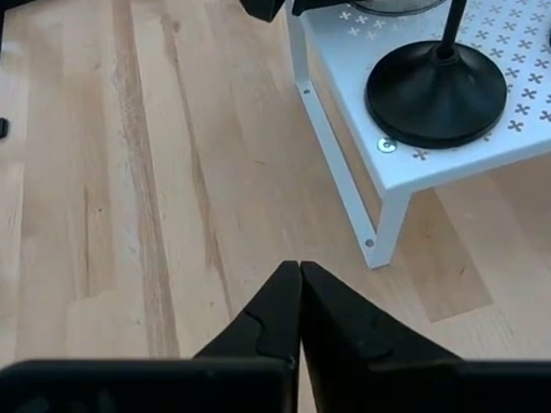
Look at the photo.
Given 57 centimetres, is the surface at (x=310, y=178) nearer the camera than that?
yes

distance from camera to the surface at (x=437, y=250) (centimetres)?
31.6 centimetres

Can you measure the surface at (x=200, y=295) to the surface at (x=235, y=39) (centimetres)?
29.9 centimetres

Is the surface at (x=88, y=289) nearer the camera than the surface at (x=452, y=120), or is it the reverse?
the surface at (x=452, y=120)

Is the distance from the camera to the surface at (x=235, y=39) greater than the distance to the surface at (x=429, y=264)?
yes

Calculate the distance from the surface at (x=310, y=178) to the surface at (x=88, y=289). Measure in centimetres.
21.8 centimetres

